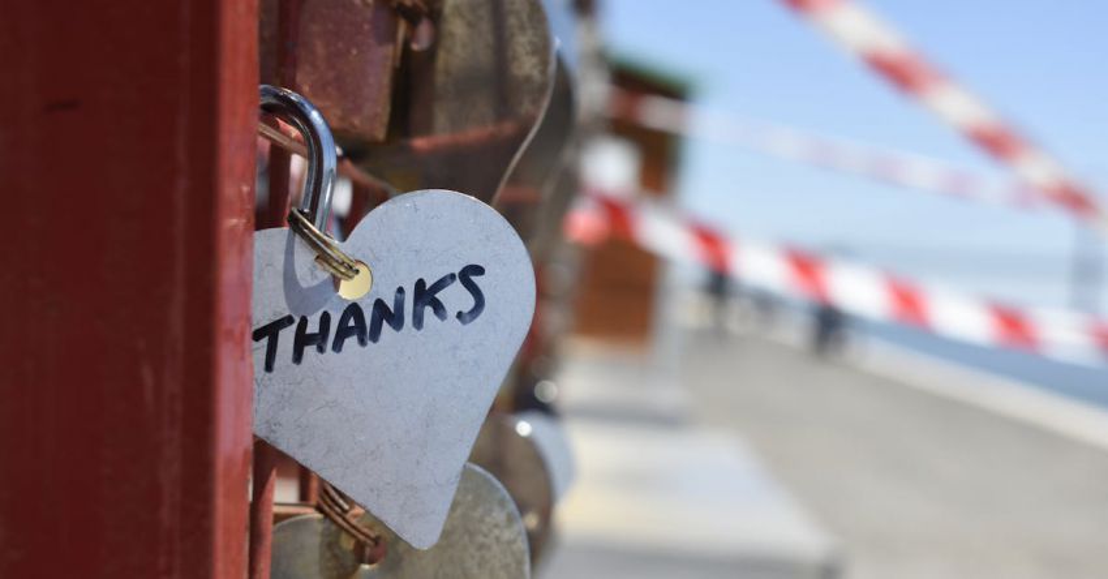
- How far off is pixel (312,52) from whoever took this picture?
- 13.6 inches
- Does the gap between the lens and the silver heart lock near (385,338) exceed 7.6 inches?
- Yes
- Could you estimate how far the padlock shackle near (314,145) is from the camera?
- 12.9 inches
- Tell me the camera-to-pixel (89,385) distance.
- 11.4 inches
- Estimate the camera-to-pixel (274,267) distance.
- 12.5 inches
